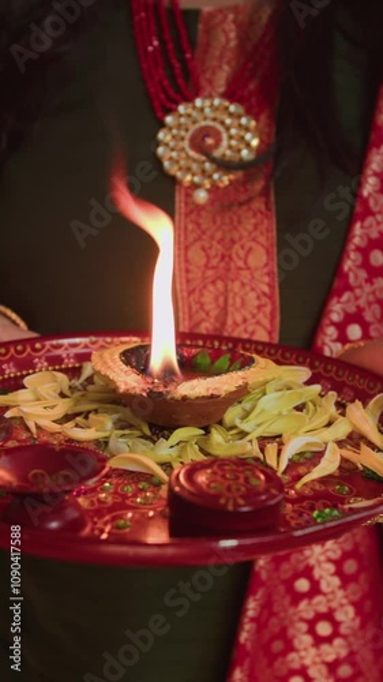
Q: Which is further off, the kundan jewelry pendant at x=206, y=143 or the small red container at x=224, y=498?
[A] the kundan jewelry pendant
[B] the small red container
A: [A]
Q: What is the Euclidean distance between the small red container at x=224, y=498 and the clay diya lamp at x=183, y=389?
[A] 4 in
[B] 7 in
A: [A]
Q: Range to the clay diya lamp at x=183, y=389?
[A] 21 in
[B] 9 in
[C] 14 in
[D] 6 in
A: [A]
Q: What's the span of the small red container at x=224, y=498 along its longest direction?
[A] 2 in
[B] 1 in
A: [A]
